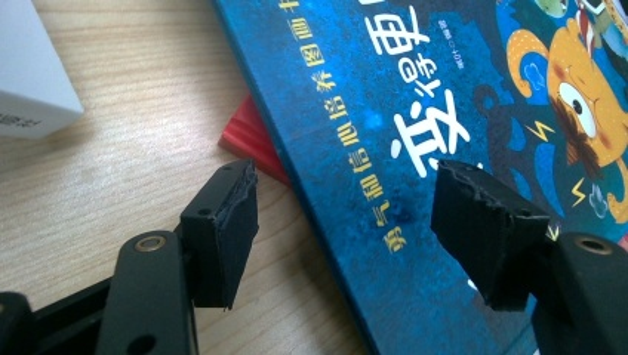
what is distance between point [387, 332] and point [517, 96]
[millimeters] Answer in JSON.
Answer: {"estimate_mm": 129}
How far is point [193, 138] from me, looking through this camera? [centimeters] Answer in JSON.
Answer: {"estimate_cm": 11.1}
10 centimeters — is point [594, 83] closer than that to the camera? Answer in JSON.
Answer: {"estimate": false}
